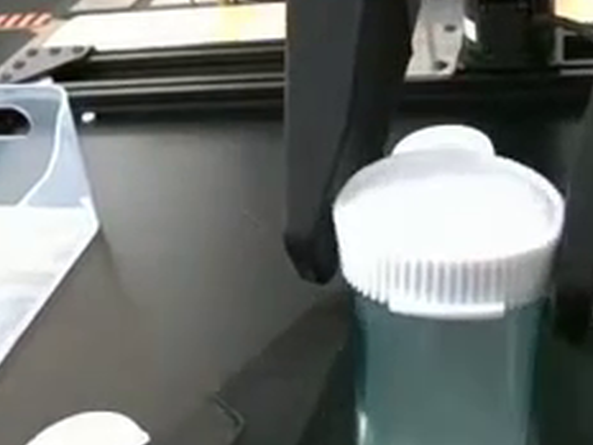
Input: Please report the distance between the lens and point 139,231. (in cm) A rough figure will do. Number only.
Output: 48
Input: Point 571,106 from point 83,423, distance? (in cm) A rough figure will do. Number only.
Output: 34
Input: Between point 387,272 and point 83,423, which is at greater depth?
Output: point 83,423
Input: Where along the depth axis is point 438,354, counting from the camera? (in cm) A rough figure will do. Number only.
Output: 9
